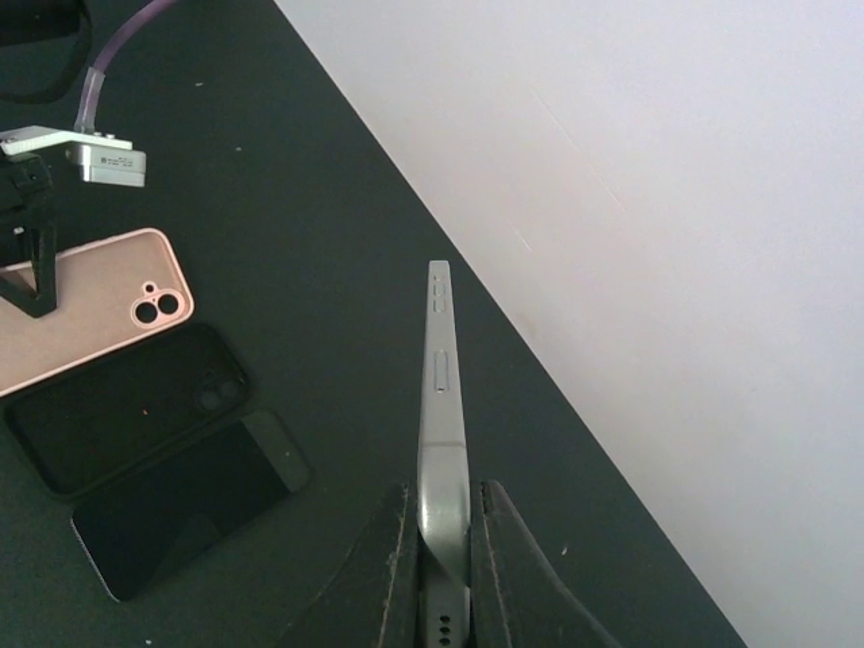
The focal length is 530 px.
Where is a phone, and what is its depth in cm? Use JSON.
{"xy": [142, 527], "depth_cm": 33.7}
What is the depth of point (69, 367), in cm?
35.8
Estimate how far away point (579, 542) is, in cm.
53.2
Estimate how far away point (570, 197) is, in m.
0.530
